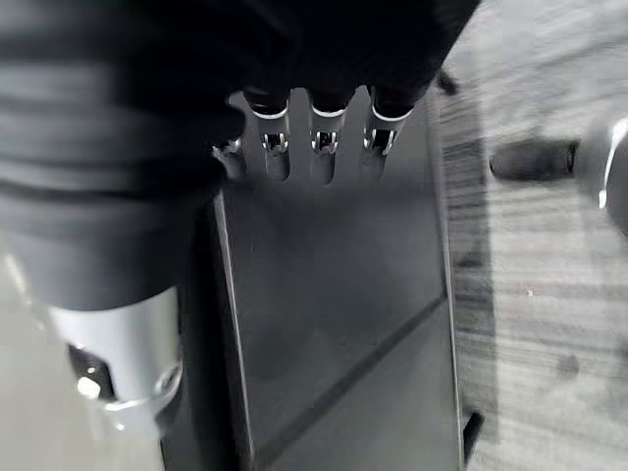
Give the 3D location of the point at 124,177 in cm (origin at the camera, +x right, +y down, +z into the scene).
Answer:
(-2.8, -1.2, 5.0)

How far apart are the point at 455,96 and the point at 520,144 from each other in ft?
0.49

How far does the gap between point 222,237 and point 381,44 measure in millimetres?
120

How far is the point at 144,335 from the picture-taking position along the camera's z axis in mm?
66

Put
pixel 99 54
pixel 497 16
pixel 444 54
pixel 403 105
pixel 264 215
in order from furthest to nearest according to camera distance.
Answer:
pixel 497 16
pixel 264 215
pixel 403 105
pixel 444 54
pixel 99 54

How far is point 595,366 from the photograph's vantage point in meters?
0.51

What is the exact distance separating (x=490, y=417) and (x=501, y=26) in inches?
28.57

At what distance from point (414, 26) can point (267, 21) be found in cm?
3.1

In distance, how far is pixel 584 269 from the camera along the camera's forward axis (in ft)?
1.63

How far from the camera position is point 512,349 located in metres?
0.58

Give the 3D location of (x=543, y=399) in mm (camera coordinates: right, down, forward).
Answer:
(442, 270, 562)

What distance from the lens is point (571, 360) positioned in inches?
20.72

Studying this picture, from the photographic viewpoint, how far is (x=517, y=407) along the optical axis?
1.939ft

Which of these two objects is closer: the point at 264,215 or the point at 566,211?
the point at 264,215

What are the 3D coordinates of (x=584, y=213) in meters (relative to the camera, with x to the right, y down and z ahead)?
(0.447, -0.058, 0.486)

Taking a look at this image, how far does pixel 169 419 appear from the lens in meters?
0.08

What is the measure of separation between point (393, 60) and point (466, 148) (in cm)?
61.3

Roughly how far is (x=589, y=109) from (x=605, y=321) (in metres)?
0.33

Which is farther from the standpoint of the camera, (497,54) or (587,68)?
(497,54)

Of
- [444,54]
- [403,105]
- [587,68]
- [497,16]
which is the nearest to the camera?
[444,54]

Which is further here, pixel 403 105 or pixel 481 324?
pixel 481 324

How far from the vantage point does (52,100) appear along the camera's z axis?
0.04m

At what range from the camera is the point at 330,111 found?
139 millimetres
